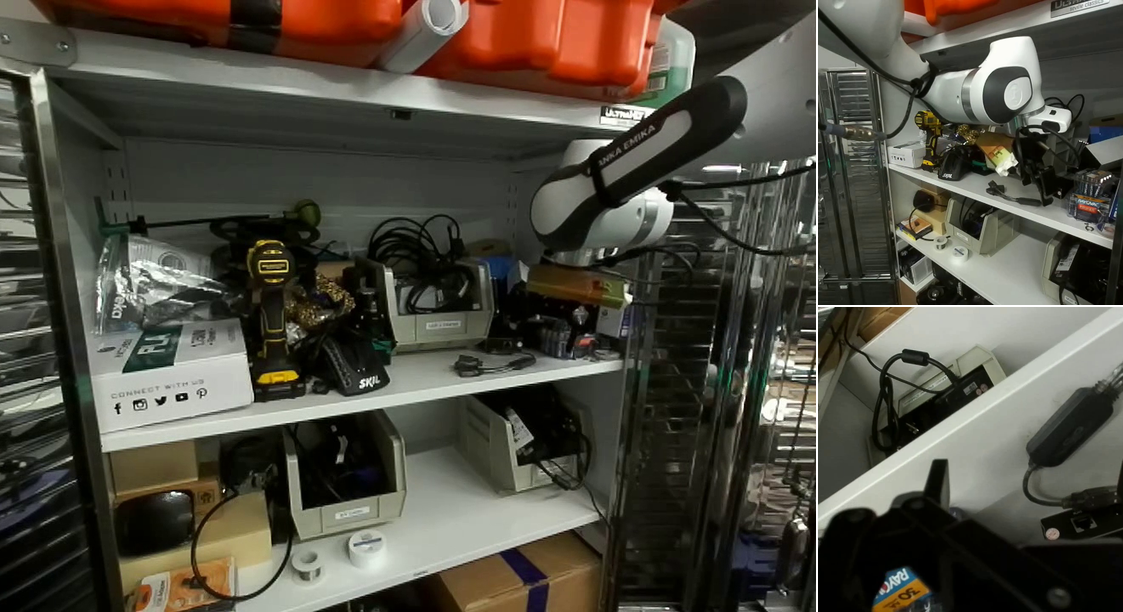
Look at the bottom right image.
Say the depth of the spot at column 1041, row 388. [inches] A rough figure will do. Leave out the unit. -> 7
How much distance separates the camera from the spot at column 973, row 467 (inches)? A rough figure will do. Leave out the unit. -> 8
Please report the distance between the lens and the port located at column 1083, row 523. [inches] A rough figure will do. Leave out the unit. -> 9
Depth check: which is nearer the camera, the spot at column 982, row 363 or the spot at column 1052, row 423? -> spot at column 1052, row 423
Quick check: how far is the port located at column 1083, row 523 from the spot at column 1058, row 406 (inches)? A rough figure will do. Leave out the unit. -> 4
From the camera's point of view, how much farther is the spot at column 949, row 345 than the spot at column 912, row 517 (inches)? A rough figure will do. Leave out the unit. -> 14
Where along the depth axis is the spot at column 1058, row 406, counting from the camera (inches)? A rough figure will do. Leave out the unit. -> 7
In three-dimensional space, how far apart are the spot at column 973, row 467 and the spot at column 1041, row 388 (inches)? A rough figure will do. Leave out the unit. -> 3
